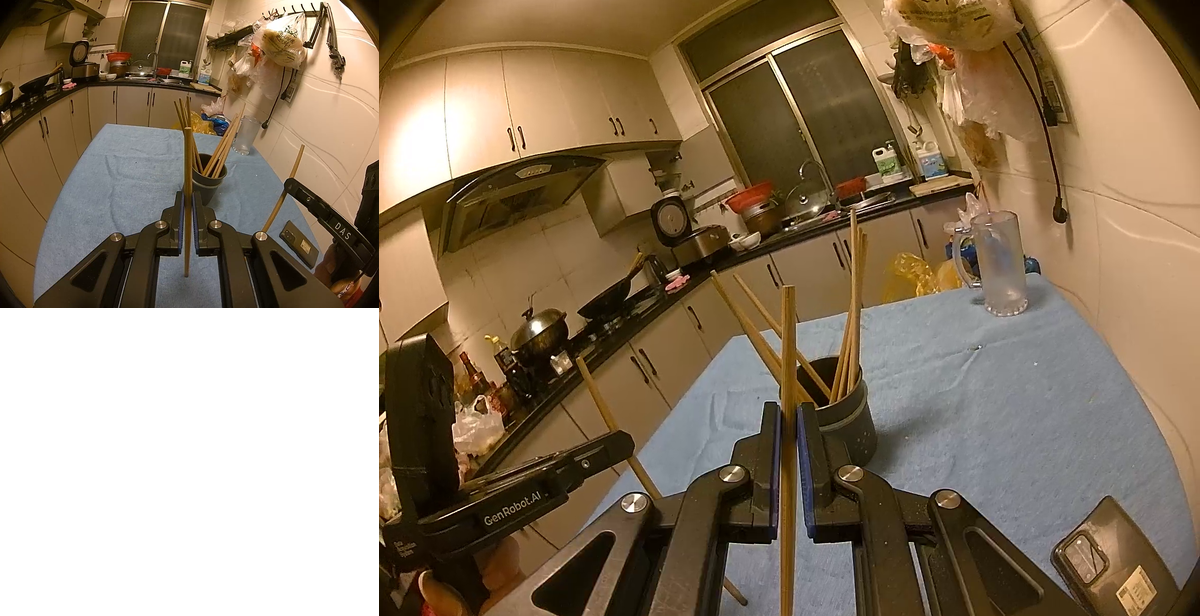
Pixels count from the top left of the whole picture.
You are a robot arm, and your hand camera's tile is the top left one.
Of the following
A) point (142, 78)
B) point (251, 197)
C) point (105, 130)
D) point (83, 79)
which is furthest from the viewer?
point (142, 78)

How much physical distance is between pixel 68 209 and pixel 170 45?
6.761ft

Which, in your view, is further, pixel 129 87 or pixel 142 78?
pixel 142 78

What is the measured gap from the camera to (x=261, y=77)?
61.1cm

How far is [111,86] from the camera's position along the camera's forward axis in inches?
46.71

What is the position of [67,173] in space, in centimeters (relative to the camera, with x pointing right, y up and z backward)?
(-110.2, -14.0, -98.0)

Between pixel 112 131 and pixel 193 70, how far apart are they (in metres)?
1.600

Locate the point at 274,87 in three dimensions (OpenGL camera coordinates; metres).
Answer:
(0.452, 0.372, -0.607)

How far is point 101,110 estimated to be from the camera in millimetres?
1302

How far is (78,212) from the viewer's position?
227mm

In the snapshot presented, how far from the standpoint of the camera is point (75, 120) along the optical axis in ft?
3.378

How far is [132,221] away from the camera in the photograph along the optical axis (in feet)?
0.844

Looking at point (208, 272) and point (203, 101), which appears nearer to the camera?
point (208, 272)

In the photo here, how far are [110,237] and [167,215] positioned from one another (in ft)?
0.134

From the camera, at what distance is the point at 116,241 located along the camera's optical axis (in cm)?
6.2

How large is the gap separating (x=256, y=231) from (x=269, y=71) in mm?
742

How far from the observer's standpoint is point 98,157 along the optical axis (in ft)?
1.242
